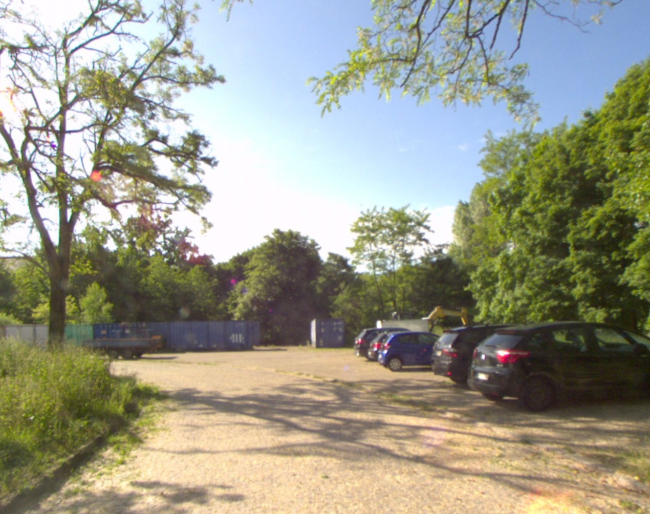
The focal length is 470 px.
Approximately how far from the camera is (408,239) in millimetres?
58172

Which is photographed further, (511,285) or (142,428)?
(511,285)

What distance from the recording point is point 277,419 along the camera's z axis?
28.7 ft

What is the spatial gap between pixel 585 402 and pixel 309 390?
6830 mm

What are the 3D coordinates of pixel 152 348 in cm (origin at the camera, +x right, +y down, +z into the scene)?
(-1211, 640, 3142)

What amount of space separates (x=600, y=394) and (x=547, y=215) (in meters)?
24.4

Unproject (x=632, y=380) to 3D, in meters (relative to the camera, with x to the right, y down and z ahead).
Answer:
(5.68, 2.30, 8.60)

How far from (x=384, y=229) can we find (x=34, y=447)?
178 ft

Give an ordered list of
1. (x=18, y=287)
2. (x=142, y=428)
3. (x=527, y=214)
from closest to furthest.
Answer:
(x=142, y=428)
(x=527, y=214)
(x=18, y=287)

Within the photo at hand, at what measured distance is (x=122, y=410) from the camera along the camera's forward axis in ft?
28.9

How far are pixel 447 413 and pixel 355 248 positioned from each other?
45369 millimetres

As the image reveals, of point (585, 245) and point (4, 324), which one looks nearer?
point (585, 245)

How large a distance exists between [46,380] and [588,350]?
9.77m

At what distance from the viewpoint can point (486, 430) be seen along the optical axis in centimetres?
738

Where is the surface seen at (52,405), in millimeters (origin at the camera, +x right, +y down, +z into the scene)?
(-3967, 2142, 6346)

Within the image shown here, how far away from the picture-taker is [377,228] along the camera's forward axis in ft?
182

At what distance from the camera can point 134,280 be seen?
201 feet

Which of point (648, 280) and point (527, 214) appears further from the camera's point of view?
point (527, 214)

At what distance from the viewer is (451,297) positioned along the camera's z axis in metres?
50.6

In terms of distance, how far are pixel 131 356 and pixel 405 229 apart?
3693 centimetres

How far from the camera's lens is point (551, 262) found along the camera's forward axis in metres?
29.3

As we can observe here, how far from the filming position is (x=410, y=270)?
166ft

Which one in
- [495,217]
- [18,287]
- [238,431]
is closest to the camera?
[238,431]
